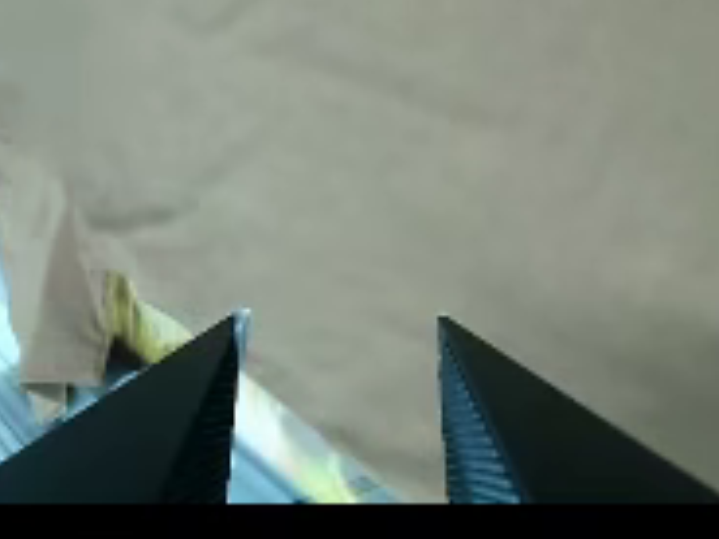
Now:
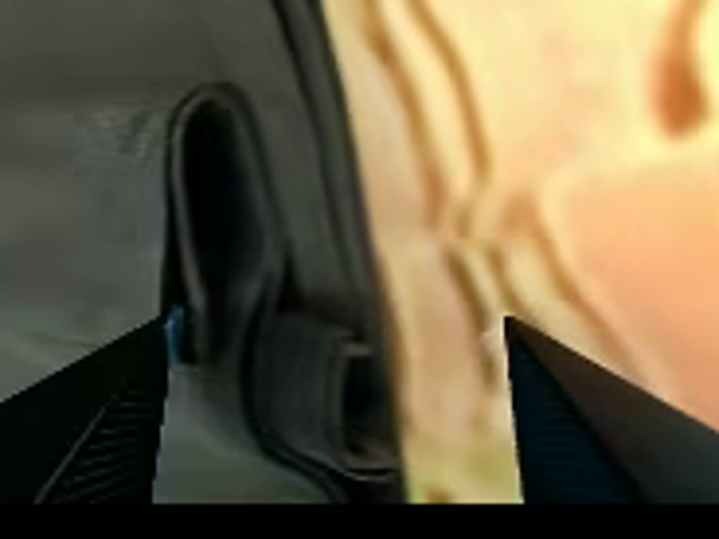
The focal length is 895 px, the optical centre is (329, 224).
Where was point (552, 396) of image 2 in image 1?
on the gripper
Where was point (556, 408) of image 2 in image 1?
on the gripper
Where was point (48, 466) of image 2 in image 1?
on the gripper
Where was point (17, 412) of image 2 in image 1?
on the gripper
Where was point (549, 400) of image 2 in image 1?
on the gripper
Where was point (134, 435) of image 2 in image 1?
on the gripper
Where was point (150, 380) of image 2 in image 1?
on the gripper
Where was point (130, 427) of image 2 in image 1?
on the gripper
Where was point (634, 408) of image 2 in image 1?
on the gripper
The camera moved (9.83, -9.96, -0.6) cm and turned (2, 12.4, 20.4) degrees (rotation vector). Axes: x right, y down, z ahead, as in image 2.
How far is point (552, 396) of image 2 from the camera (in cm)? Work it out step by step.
Match in image 1: it moves with the camera, so can't triangulate
Depth ≈ 16.6 cm
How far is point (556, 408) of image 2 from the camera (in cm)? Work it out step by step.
Match in image 1: it moves with the camera, so can't triangulate
Depth ≈ 16.5 cm
